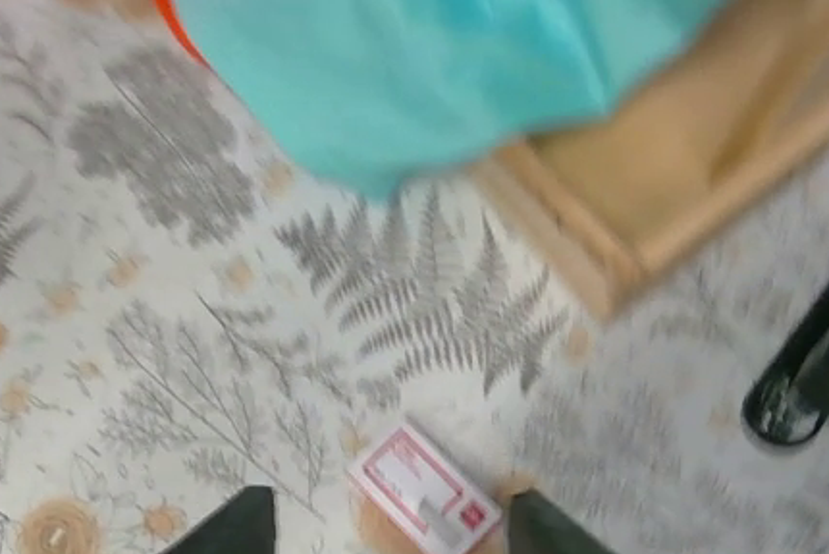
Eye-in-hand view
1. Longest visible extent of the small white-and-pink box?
around 6.9 centimetres
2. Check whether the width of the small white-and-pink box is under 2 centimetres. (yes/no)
no
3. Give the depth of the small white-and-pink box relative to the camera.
around 39.5 centimetres
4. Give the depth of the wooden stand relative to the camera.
around 40.4 centimetres
